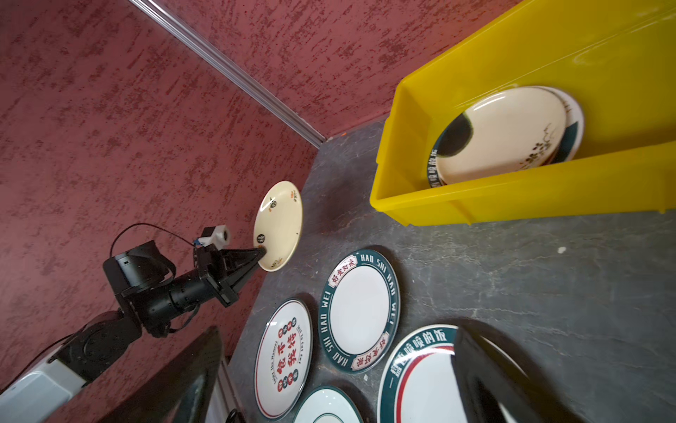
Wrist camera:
Operator: Camera-to-spot at pixel (326, 236) range?
(a) 0.276 m
(b) 0.578 m
Robot: (b) 0.578 m
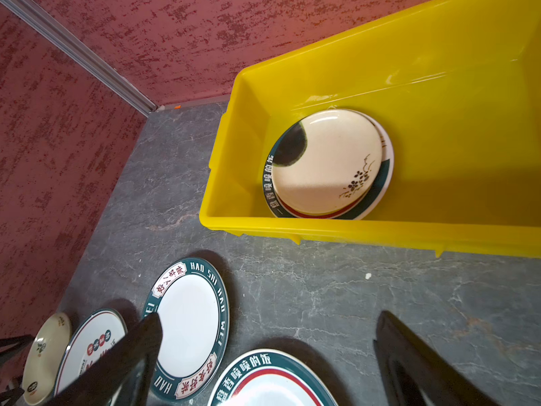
Operator: Camera-to-spot at pixel (401, 370) range?
(a) 0.080 m
(b) 0.160 m
Robot: (a) 0.080 m
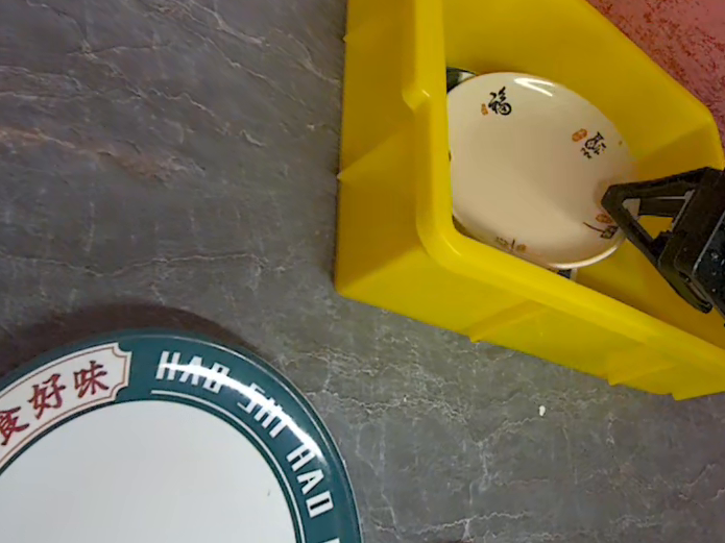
Operator: Camera-to-spot at pixel (145, 368) range?
(a) 0.309 m
(b) 0.584 m
Robot: (a) 0.309 m
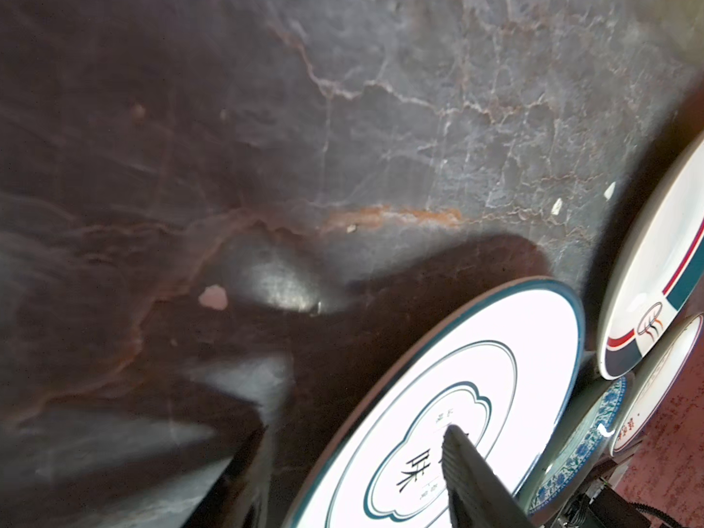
Operator: Camera-to-spot at pixel (658, 196) range?
(a) 0.118 m
(b) 0.080 m
(c) 0.173 m
Robot: (c) 0.173 m
